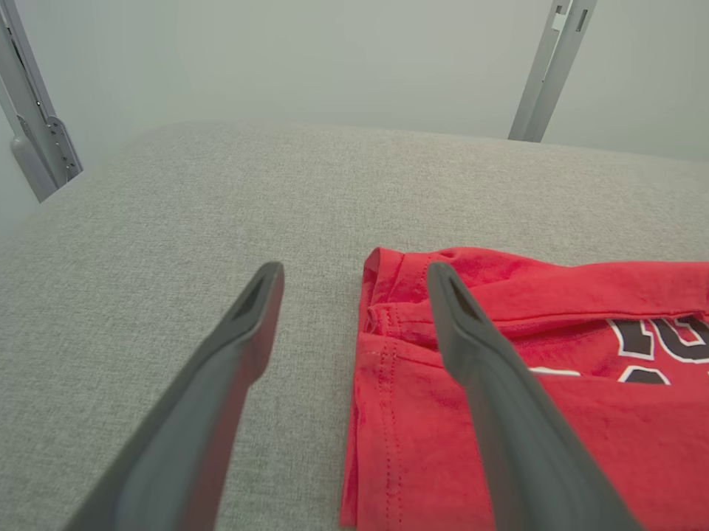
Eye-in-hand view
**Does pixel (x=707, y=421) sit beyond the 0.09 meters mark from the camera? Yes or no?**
yes

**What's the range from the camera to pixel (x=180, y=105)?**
71.1 centimeters

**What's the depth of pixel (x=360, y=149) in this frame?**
37.4 centimeters

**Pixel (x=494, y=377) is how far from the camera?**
7.1 centimeters

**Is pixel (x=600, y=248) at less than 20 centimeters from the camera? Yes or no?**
no

